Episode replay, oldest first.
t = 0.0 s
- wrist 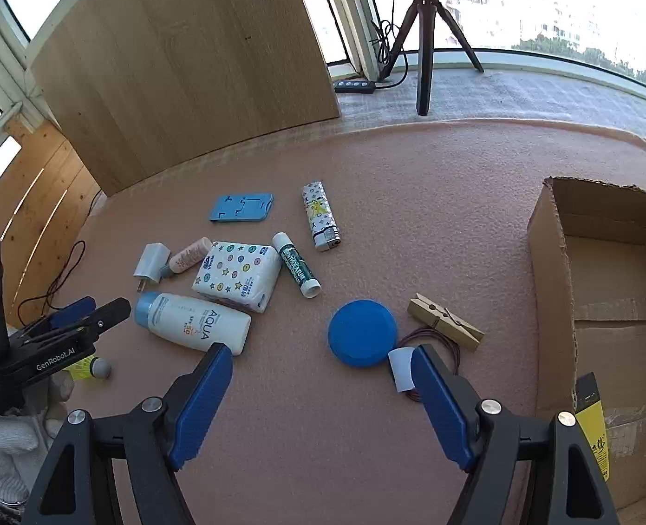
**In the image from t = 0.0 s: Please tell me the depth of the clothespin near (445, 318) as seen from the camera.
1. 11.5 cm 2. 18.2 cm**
2

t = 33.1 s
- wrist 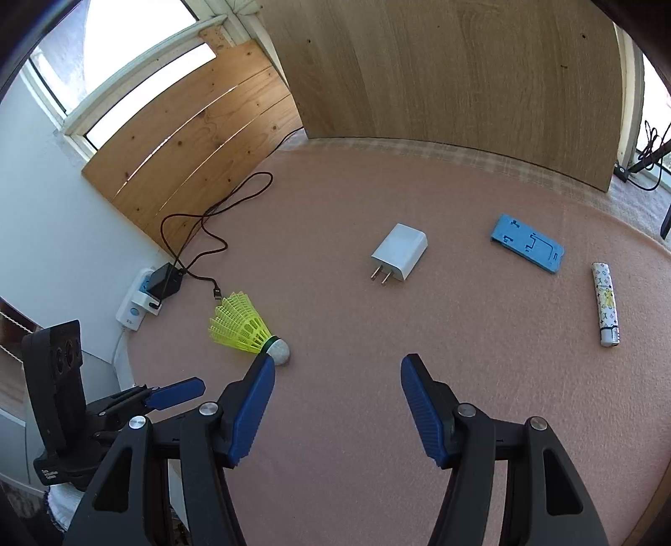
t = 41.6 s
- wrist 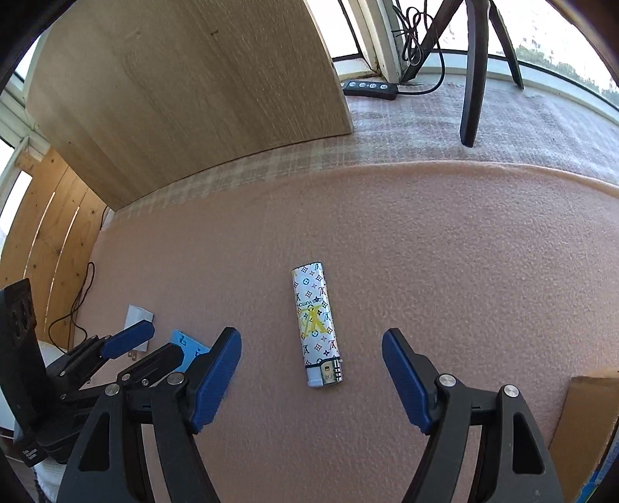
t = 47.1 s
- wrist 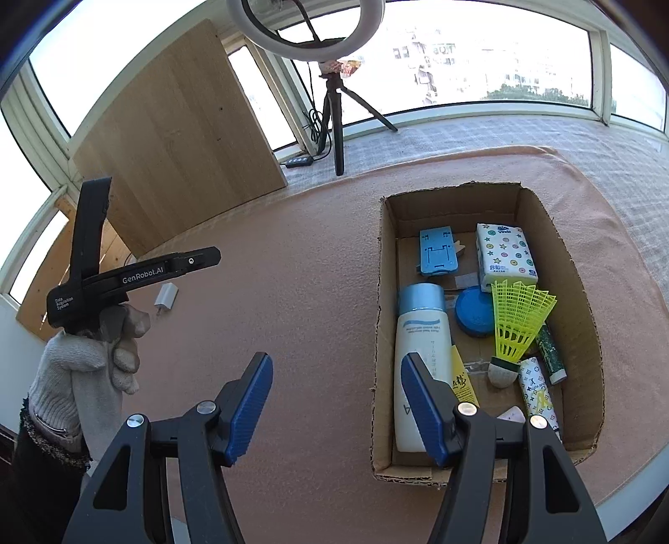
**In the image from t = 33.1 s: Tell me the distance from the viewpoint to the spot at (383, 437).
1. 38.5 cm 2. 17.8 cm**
2

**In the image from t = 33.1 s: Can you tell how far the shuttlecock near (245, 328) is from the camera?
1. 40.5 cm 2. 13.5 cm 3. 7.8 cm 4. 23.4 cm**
4

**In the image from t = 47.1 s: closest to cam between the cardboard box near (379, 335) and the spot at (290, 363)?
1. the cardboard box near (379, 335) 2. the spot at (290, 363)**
1

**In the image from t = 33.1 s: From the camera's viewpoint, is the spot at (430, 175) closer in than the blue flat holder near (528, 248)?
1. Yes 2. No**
2

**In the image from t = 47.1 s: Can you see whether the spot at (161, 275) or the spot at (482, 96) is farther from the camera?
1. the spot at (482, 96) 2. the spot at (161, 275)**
1

